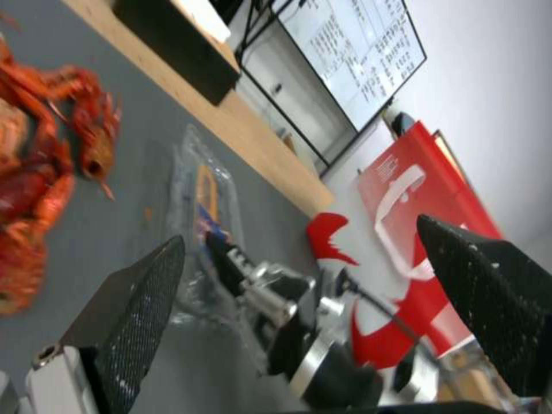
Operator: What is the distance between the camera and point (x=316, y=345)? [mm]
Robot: Its depth is about 230mm.
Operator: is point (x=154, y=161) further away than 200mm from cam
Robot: Yes.
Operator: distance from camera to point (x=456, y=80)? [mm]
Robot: It's about 2941mm away.
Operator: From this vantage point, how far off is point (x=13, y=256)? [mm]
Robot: The depth is 184mm.
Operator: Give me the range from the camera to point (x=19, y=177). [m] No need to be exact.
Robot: It's roughly 0.21m from the lens.
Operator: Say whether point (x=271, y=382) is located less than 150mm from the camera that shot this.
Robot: No.
